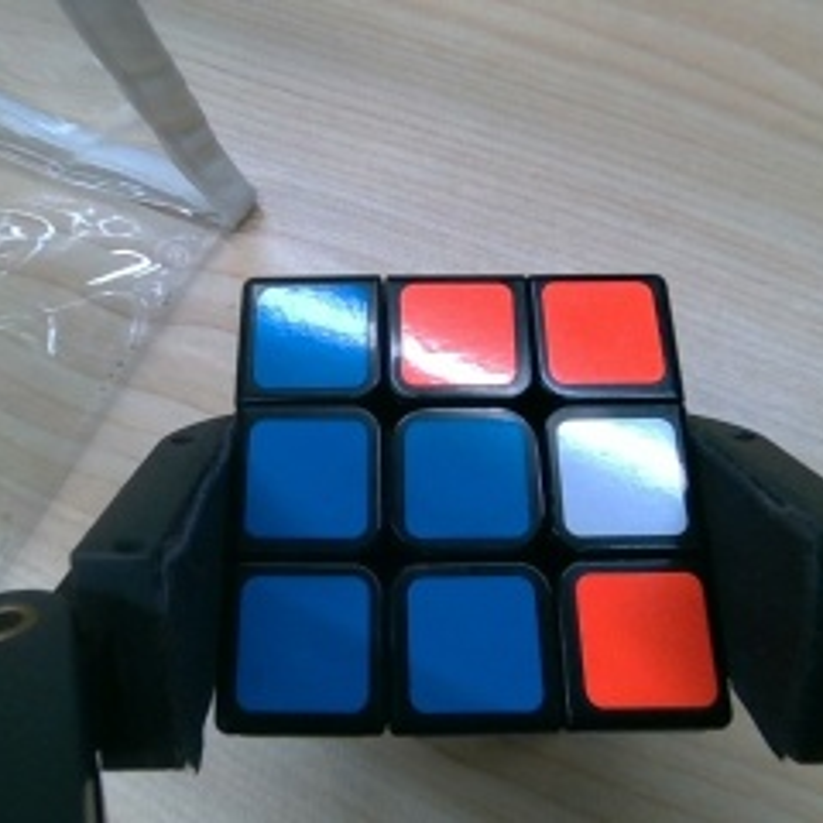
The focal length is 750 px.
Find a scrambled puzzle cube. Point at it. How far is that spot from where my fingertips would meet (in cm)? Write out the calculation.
Where the fingertips would meet: pixel (448, 454), depth ≈ 11.2 cm
Scrambled puzzle cube: pixel (461, 505), depth ≈ 8.8 cm
Forward = object depth − fingertip depth = 8.8 − 11.2 = -2.4 cm
Right of the fingertips ≈ 0.0 cm
Down from the fingertips ≈ 0.5 cm
Straight-line distance = √(forward² + right² + down²) = √((-2.4)² + 0.0² + 0.5²) = 2.5 cm
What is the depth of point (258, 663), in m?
0.082
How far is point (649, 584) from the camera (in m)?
0.084
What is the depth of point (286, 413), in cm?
9.2
